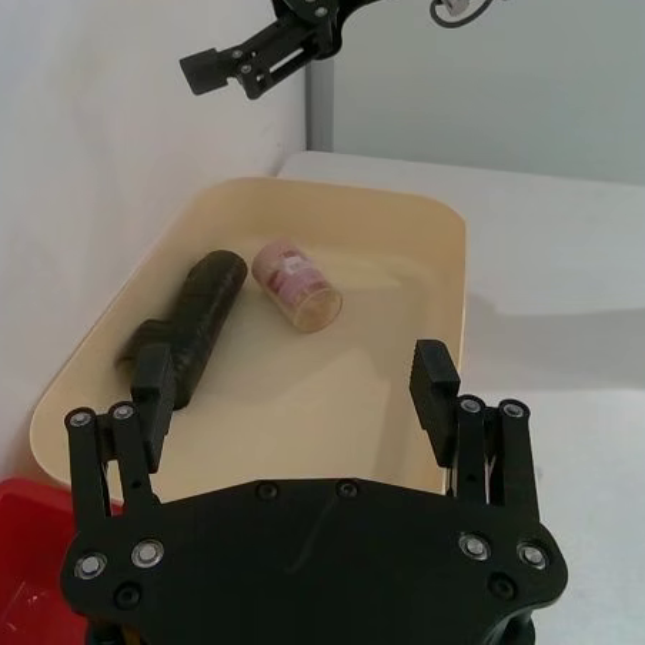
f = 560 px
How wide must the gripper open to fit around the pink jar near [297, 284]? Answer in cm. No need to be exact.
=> 5
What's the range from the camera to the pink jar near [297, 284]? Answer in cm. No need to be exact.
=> 48
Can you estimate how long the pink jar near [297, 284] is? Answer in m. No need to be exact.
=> 0.09
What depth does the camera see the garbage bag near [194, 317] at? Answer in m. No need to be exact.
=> 0.44
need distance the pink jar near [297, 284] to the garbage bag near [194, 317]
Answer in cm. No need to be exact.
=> 9
